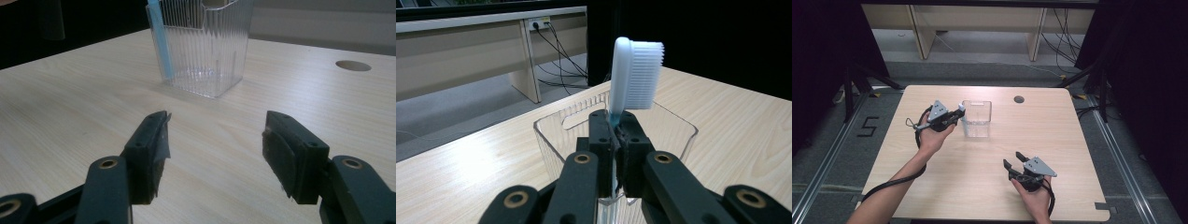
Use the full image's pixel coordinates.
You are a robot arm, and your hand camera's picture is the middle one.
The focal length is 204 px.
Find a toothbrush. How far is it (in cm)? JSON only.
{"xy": [634, 74], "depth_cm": 8.8}
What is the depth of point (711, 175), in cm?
25.5
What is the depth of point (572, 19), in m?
1.338
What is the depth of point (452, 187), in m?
0.245
